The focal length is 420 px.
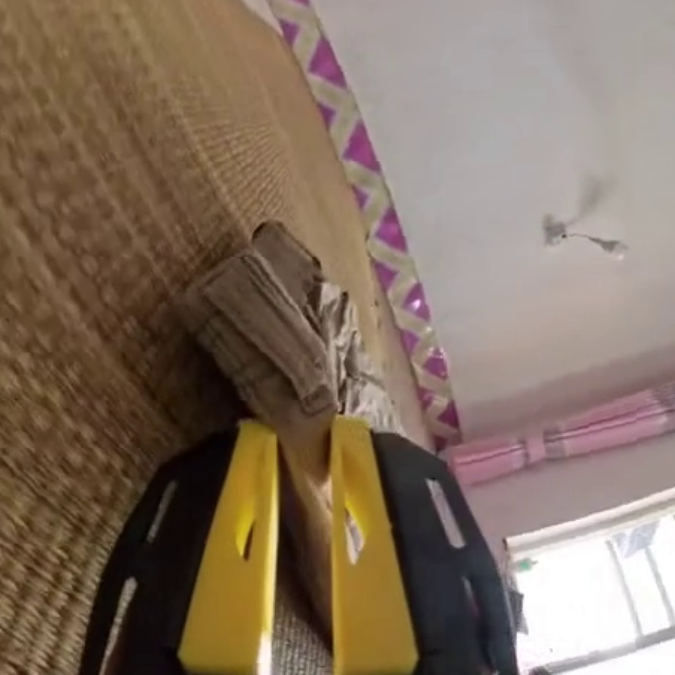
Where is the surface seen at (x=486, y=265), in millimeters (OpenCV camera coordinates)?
(1081, -550, 2990)

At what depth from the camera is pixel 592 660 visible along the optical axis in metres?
2.09

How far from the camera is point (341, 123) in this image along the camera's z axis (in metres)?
2.46

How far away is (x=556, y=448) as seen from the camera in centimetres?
328.8

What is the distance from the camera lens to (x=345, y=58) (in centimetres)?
226.5

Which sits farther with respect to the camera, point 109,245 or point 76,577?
point 109,245

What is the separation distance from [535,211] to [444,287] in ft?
2.83

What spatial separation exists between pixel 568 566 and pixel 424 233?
280.3cm

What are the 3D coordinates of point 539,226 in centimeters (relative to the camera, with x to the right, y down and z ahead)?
(142.8, -82.5, 279.5)

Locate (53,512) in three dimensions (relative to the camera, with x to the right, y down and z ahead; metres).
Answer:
(-0.139, 0.080, 0.162)

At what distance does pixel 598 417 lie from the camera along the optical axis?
326.4 centimetres

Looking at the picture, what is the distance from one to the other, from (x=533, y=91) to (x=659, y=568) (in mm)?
3571

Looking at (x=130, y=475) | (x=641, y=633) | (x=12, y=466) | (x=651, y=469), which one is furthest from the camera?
(x=651, y=469)

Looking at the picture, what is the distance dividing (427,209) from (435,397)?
1.66 metres

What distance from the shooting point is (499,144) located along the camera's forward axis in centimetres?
250.8

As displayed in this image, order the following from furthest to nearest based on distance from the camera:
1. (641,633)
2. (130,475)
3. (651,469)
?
(651,469) > (641,633) > (130,475)

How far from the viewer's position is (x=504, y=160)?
8.421 ft

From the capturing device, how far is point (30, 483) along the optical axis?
0.513 feet

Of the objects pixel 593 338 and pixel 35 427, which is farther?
pixel 593 338

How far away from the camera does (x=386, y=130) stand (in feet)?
8.24

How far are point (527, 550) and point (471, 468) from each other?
2.797 ft

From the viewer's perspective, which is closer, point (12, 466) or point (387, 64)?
point (12, 466)

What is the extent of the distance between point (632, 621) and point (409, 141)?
373.1 cm
